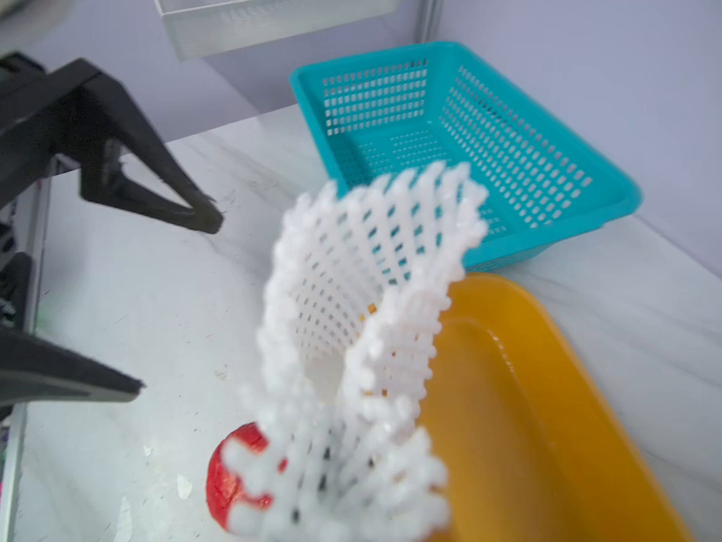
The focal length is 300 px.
the spot at (664,226) camera depth ... 42.5 centimetres.
the spot at (502,152) depth (from camera) ... 40.6 centimetres.
farther object (the spot at (551,406) | the spot at (535,137)) ... The spot at (535,137).
straight-line distance the spot at (622,463) to the spot at (502,152) ... 32.1 centimetres.
estimated depth of the spot at (83,380) ... 9.3 centimetres.
distance from camera to the spot at (622,463) ... 22.1 centimetres.
camera range to the spot at (687,365) ... 31.9 centimetres.
the spot at (83,380)–the spot at (687,365) distance ... 46.1 centimetres.
